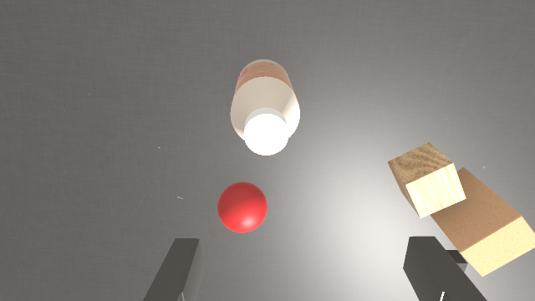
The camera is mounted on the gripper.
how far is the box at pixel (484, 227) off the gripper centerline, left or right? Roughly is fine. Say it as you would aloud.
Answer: Right by twenty centimetres
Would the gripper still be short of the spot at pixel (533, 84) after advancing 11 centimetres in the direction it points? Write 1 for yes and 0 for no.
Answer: 1
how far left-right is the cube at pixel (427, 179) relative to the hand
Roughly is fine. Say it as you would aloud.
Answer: Right by fifteen centimetres
